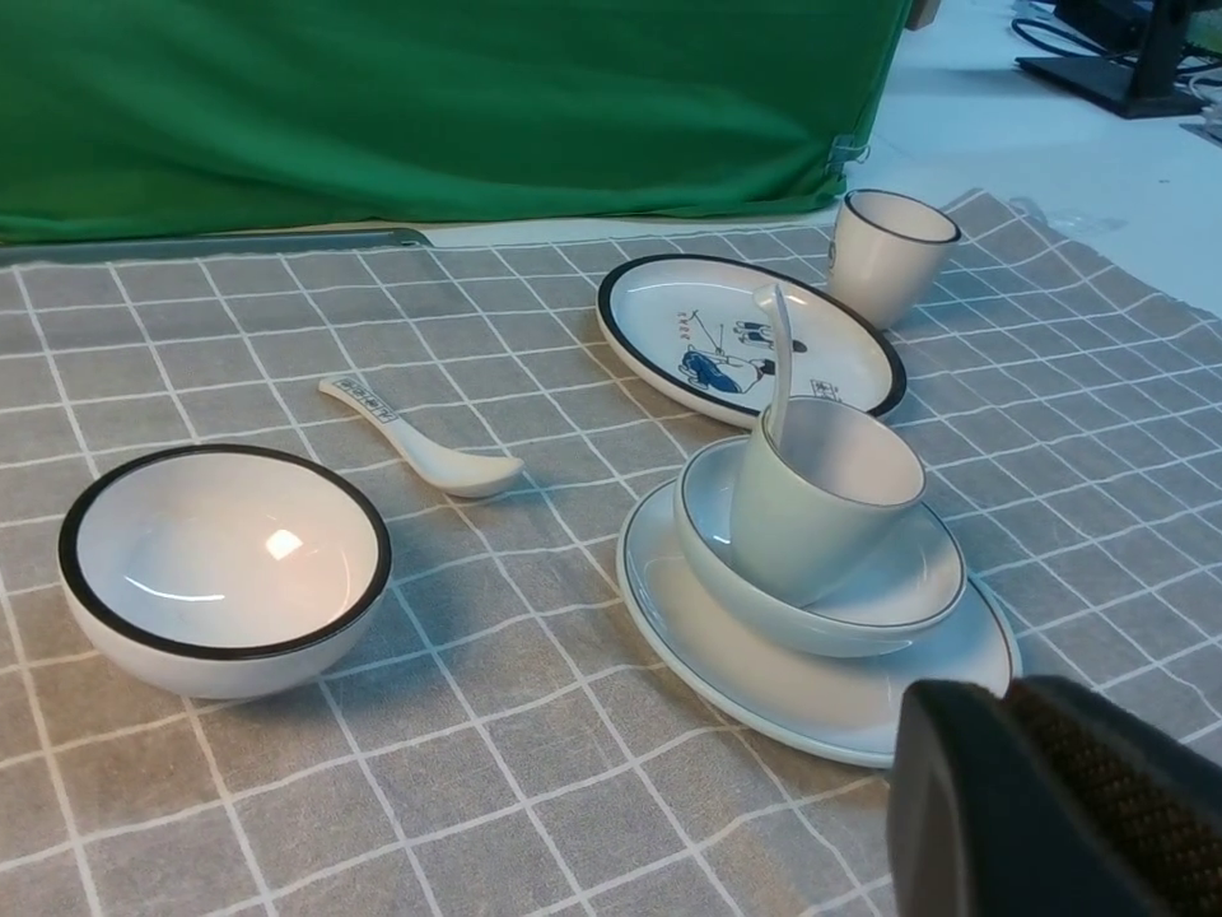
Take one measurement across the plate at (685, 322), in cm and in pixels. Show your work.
True size ≈ 18.9 cm
Edge pixels: (599, 302), (902, 393)
Size in pixels = sqrt((902 - 599)^2 + (393 - 302)^2) = 316 px
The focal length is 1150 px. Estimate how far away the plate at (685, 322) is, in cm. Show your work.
Depth = focal length * true size / size in pixels = 1150 * 18.9 / 316 = 68.8 cm
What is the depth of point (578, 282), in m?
0.746
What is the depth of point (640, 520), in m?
0.536
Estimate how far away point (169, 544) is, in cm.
43.5
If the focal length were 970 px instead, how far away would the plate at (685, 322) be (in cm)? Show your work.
Depth = focal length * true size / size in pixels = 970 * 18.9 / 316 = 58.0 cm
